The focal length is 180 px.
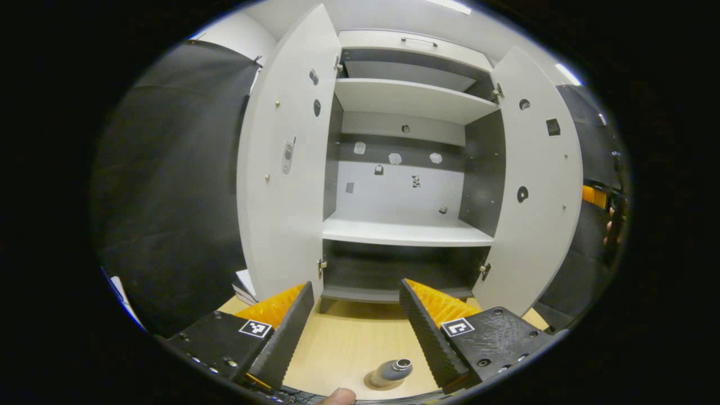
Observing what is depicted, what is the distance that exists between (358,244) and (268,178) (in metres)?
0.529

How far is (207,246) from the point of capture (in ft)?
2.133

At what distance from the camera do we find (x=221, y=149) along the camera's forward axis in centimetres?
68.6

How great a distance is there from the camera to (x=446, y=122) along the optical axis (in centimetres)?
56.2

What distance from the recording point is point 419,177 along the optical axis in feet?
2.035

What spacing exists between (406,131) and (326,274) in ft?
2.011

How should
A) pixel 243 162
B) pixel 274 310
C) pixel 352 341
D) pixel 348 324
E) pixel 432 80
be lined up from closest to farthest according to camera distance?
pixel 274 310 < pixel 243 162 < pixel 352 341 < pixel 348 324 < pixel 432 80

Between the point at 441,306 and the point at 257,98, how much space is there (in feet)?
0.799

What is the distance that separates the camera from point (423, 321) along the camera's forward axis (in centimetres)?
8.1

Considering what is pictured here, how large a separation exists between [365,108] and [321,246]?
1.736ft

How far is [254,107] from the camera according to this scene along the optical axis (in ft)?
0.409

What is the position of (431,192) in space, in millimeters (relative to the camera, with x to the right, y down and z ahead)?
(269, -57, 631)

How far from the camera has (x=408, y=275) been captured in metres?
0.515

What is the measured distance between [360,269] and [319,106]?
523 millimetres

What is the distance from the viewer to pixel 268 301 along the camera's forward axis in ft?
0.316

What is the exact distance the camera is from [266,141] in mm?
157

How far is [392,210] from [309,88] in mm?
534

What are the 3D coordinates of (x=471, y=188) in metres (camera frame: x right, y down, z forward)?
(0.394, -0.069, 0.541)

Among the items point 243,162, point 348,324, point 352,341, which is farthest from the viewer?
point 348,324

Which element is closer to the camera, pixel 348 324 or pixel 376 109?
pixel 348 324

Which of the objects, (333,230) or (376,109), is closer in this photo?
(333,230)

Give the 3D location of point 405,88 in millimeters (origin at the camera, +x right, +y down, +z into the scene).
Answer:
(122, -356, 372)

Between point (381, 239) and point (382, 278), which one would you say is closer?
point (381, 239)
